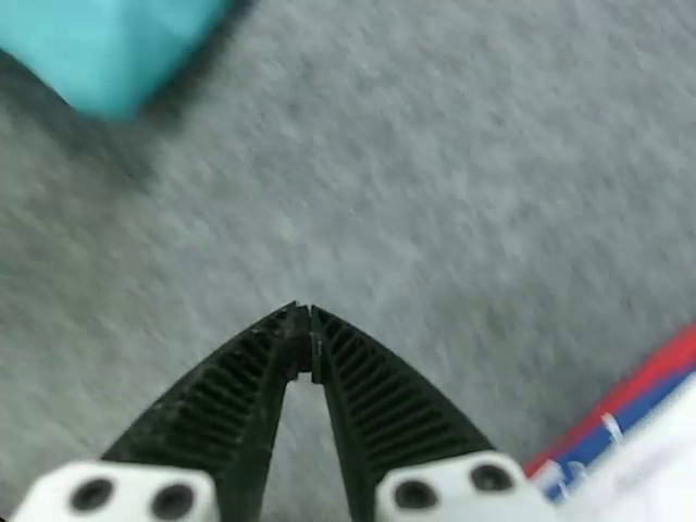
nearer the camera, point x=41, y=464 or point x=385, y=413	point x=385, y=413
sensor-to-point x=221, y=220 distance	227 mm
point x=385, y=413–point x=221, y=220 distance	153 mm
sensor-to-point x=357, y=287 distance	240 mm
